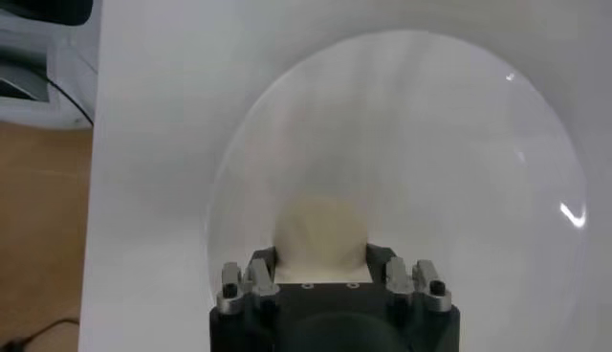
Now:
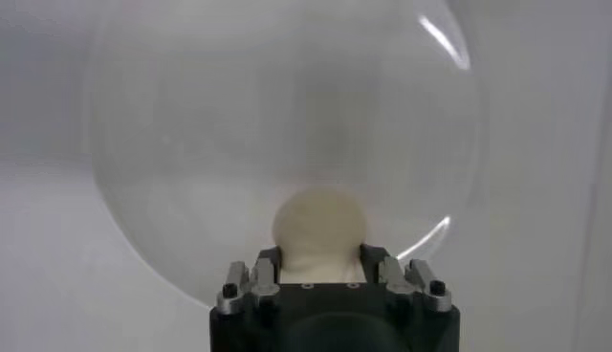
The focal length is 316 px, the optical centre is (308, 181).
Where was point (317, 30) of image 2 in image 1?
[422, 140]
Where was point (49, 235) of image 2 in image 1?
[158, 334]
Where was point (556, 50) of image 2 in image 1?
out of view
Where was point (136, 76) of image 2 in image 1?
[253, 189]
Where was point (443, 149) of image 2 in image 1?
[544, 259]
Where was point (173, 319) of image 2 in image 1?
out of view
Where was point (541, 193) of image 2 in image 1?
out of view
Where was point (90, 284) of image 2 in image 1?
out of view
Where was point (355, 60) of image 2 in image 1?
[456, 168]
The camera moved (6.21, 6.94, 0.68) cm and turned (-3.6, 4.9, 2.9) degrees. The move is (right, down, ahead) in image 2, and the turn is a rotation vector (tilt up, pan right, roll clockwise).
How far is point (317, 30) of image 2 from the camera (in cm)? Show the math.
Same point in image 1: (422, 140)
Lens distortion: small
Corrected for the turn = (422, 140) rotated by (3.6, -4.9, -2.9) degrees = (391, 116)
Parallax in y = 116 - 30 = 86 px
Pixels from centre = 116 - 181 = -65 px
Depth = (focal length * move down - pixels from centre * move ahead) / parallax = (316 * 6.94 - (-65) * 0.68) / 86 = (2193.04 - (-44.2)) / 86 = 2237.24 / 86 = 26.0 cm
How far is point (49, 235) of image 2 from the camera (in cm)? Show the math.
Same point in image 1: (158, 334)
Lens distortion: small
Corrected for the turn = (158, 334) rotated by (3.6, -4.9, -2.9) degrees = (136, 324)
Parallax in y = 324 - 235 = 89 px
Pixels from centre = 324 - 181 = 143 px
Depth = (focal length * move down - pixels from centre * move ahead) / parallax = (316 * 6.94 - 143 * 0.68) / 89 = (2193.04 - 97.24) / 89 = 2095.8 / 89 = 23.5 cm
